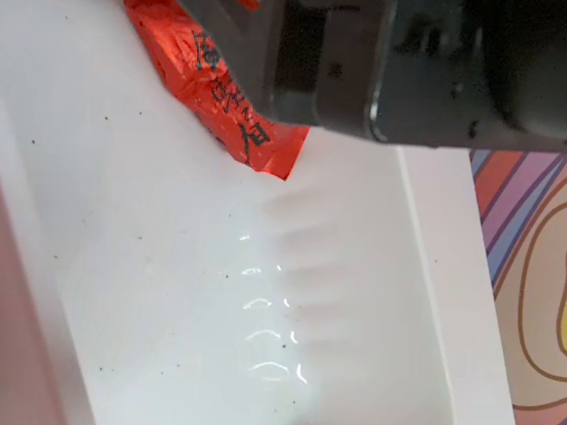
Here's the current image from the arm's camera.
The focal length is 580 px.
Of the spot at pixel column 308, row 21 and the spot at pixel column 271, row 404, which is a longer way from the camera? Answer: The spot at pixel column 271, row 404.
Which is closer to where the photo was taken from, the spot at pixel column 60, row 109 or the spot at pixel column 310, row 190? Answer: The spot at pixel column 60, row 109.
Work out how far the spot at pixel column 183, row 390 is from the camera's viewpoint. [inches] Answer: 8.1 in.
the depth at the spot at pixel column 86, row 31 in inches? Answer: 7.7 in.
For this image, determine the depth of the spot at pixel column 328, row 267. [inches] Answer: 10.3 in.
